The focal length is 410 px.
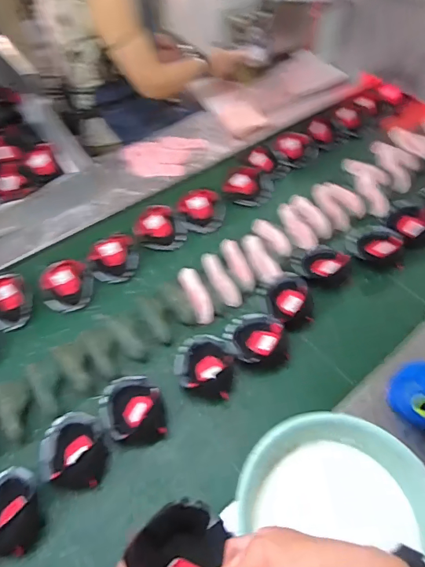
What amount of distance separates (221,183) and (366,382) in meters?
0.664

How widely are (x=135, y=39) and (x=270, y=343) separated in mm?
903

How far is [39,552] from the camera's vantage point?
2.251 feet

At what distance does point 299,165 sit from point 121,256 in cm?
67.5

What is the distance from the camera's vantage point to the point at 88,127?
1.329 meters

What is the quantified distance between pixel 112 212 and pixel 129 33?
485 mm

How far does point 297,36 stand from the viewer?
1.644m

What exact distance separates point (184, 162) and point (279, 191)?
311 millimetres

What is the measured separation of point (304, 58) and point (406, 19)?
1.283ft

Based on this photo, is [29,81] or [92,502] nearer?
[92,502]

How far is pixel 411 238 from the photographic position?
3.557 ft

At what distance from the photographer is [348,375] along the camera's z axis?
913mm

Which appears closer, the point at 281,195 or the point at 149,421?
the point at 149,421

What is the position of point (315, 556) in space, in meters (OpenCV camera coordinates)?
(0.080, 0.212, 0.318)

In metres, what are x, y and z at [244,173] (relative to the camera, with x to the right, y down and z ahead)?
(0.095, -0.326, 1.211)

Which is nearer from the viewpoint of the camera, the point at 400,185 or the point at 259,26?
the point at 400,185

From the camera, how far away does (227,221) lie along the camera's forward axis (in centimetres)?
115.3

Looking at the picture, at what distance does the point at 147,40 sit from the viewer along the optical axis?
3.749 ft

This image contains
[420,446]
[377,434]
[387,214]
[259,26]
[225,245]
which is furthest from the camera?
[259,26]

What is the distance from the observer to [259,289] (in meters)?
1.004

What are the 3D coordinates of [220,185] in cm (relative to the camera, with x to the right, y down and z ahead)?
(2.4, -28.6, 118.6)

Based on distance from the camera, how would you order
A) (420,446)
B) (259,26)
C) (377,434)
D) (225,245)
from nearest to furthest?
(377,434), (420,446), (225,245), (259,26)

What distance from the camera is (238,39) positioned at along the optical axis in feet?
4.648
